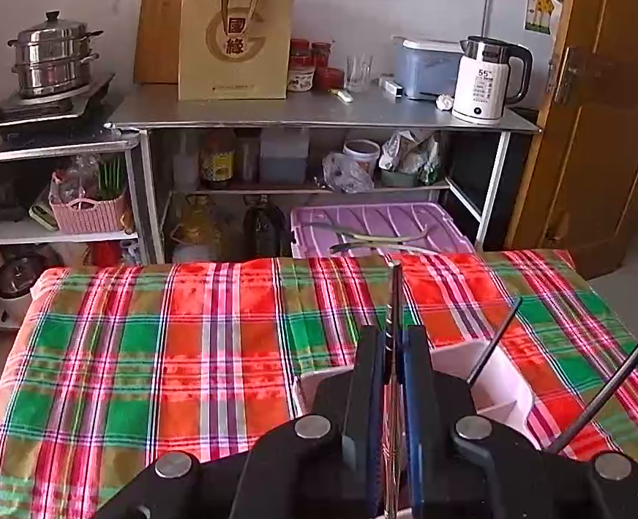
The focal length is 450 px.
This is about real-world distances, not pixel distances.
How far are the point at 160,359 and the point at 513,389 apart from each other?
1.147ft

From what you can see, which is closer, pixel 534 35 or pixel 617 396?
pixel 617 396

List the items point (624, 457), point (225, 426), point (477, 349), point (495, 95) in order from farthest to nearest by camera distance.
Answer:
point (495, 95) > point (225, 426) > point (477, 349) > point (624, 457)

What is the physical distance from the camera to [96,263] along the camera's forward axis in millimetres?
1335

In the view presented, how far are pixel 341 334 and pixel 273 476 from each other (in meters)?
0.435

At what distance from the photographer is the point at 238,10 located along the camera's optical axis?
1.054 meters

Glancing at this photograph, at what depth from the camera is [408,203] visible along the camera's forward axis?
1.574 metres

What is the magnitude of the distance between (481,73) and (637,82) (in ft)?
2.331

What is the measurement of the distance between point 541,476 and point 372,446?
3.1 cm

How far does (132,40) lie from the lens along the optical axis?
1.272m

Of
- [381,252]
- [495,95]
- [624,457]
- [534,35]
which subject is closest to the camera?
[624,457]

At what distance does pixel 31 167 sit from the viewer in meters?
1.116

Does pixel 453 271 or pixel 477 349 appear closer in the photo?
pixel 477 349

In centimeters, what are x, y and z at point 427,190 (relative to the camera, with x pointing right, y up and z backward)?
(39.4, 25.0, -159.3)

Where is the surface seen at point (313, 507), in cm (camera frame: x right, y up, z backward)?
(-0.3, -4.4, -7.2)

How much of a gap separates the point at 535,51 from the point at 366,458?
187.3 cm

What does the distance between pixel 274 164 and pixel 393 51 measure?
571 millimetres

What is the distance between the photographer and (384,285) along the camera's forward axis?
57.6 cm

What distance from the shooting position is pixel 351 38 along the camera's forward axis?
4.571ft

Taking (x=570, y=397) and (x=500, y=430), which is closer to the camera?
(x=500, y=430)

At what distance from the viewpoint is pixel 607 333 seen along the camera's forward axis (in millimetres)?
501

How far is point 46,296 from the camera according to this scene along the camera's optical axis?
1.663 feet

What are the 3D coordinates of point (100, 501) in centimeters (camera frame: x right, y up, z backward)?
(-19.4, -20.5, -31.1)
